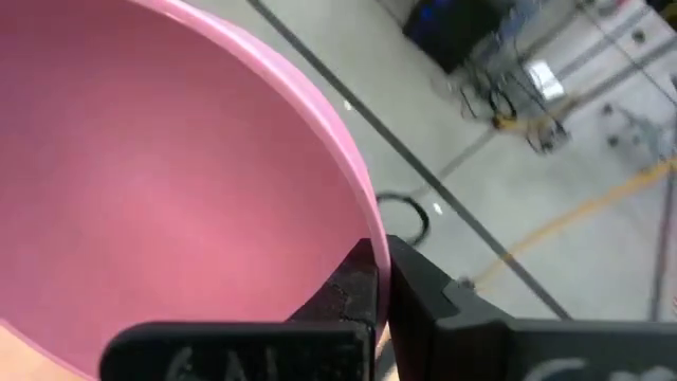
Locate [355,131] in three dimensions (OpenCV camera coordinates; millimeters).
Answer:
(83, -312, 1758)

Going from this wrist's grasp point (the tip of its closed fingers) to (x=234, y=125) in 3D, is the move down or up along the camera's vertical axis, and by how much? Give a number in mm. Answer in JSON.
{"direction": "up", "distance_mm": 42}

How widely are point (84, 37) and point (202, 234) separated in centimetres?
8.0

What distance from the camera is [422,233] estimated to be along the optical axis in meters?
1.430

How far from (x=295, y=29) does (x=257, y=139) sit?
1.999 m

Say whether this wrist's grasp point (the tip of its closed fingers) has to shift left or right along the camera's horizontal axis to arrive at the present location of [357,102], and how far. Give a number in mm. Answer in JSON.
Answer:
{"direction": "right", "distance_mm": 83}

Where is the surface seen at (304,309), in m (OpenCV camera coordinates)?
(-0.006, 0.021, 0.062)

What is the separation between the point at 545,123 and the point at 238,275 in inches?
108.11

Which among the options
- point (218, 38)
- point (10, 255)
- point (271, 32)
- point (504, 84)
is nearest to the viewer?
point (218, 38)

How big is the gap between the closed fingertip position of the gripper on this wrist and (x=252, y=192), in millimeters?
54

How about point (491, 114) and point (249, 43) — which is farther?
point (491, 114)

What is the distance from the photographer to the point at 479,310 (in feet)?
0.200

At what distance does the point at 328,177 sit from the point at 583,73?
303.6 centimetres

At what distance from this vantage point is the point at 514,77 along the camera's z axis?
2.409 meters

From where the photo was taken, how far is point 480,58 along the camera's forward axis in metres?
2.235

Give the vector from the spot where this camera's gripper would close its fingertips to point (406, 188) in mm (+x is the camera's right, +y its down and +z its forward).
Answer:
(328, -37, 1623)

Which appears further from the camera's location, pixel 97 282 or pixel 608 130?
pixel 608 130

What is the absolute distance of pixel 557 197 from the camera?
2.187 metres

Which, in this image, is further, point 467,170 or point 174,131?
point 467,170

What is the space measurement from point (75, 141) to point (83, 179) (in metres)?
0.016

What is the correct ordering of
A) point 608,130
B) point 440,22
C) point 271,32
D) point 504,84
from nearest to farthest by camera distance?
point 271,32
point 440,22
point 504,84
point 608,130

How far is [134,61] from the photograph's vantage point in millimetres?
110

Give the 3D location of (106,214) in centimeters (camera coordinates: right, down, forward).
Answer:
(-9.7, 0.9, 14.0)

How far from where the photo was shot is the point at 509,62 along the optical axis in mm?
2460

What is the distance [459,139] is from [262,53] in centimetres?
212.7

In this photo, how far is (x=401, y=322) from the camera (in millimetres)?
76

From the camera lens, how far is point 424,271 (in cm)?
7.9
